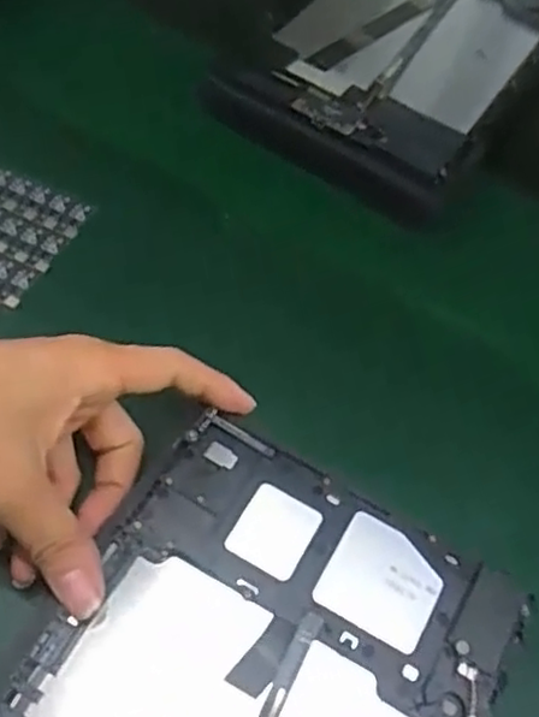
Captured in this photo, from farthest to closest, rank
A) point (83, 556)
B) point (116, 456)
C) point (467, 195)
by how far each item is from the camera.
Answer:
point (467, 195) → point (116, 456) → point (83, 556)

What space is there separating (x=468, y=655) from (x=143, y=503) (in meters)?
0.131

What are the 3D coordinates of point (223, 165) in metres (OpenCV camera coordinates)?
(-0.026, -0.107, 0.442)

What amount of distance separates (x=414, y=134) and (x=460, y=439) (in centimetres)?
16.5

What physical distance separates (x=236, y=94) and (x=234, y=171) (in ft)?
0.154

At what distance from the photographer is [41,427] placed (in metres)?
0.274

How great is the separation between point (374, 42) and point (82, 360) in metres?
0.294

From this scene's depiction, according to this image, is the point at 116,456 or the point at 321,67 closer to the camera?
the point at 116,456

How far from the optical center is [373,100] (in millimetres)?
441

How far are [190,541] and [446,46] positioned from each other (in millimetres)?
346

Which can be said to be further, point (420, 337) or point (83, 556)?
point (420, 337)

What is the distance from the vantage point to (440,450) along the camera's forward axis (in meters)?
0.415

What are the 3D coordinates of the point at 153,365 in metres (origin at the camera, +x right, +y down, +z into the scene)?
(-0.045, 0.003, 0.302)

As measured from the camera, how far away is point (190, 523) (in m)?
0.296

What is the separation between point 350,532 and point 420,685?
0.060 m

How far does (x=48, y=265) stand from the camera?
38.6 centimetres

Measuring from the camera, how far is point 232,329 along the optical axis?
0.425 m

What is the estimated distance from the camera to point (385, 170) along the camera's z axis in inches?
16.68

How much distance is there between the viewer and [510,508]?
403 millimetres

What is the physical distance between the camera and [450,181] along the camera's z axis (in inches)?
16.35

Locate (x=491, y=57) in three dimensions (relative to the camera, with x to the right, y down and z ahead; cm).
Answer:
(13.2, -17.9, 47.8)

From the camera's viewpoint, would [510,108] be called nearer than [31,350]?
No

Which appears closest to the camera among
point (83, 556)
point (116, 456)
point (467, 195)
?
point (83, 556)
